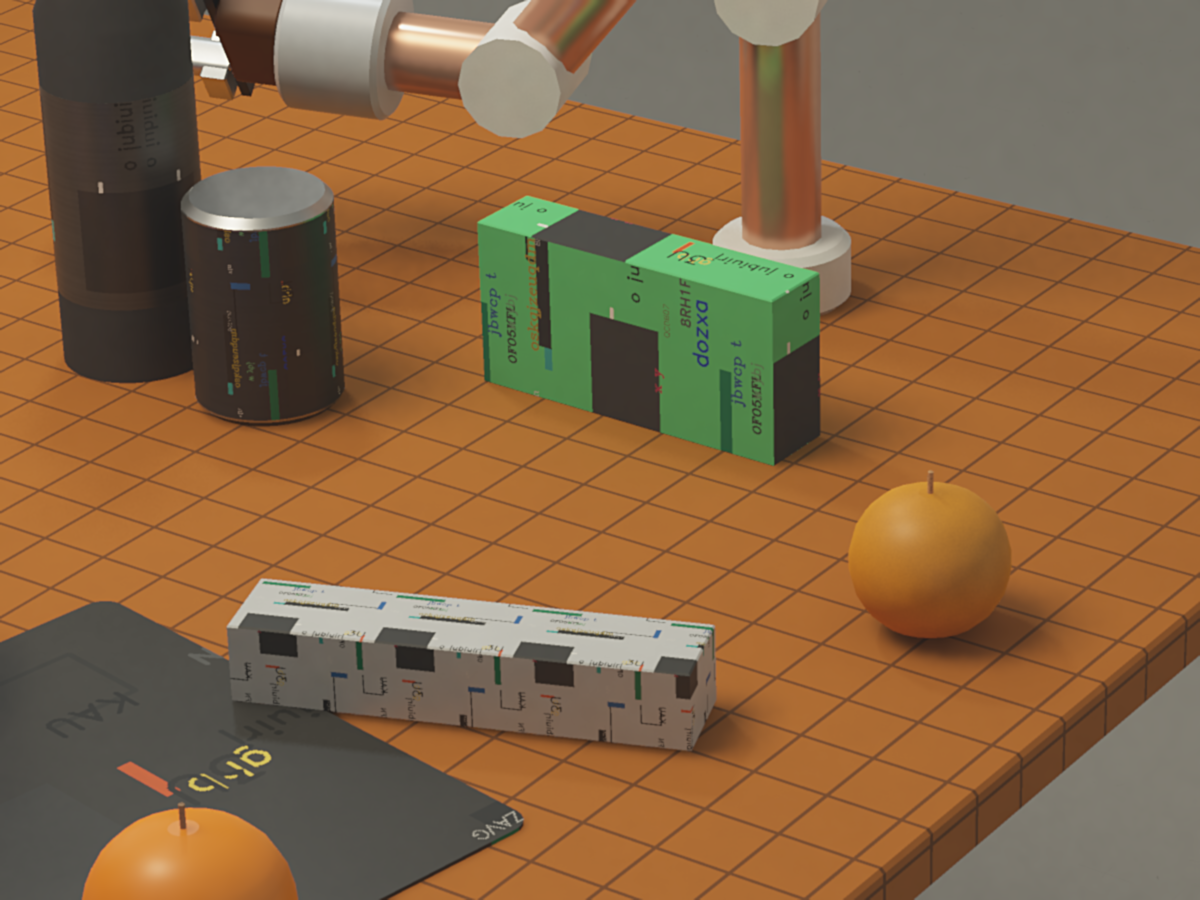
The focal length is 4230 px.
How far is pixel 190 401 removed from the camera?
82.51 inches

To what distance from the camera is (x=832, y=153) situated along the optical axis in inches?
179.43

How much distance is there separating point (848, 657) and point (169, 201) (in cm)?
45.4

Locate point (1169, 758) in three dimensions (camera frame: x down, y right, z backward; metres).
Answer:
(0.247, 0.456, -3.386)

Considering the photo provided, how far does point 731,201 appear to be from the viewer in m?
2.307

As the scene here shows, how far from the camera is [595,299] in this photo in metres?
2.041

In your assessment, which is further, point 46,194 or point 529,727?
point 46,194

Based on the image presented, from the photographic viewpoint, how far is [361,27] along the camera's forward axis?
2.161 meters

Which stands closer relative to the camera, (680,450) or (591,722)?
(591,722)

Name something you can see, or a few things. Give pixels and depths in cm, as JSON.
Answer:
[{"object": "can", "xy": [263, 295], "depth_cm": 203.3}]

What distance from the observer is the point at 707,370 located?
6.609 ft

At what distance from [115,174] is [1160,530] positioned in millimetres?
537

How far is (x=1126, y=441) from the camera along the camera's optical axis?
202.7 cm

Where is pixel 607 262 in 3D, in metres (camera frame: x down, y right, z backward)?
(-0.090, 0.004, -2.027)

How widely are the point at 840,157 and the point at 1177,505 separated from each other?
2.605 m

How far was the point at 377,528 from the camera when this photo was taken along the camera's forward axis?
196.6cm

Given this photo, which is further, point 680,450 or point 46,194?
point 46,194

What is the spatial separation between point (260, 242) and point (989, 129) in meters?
2.664
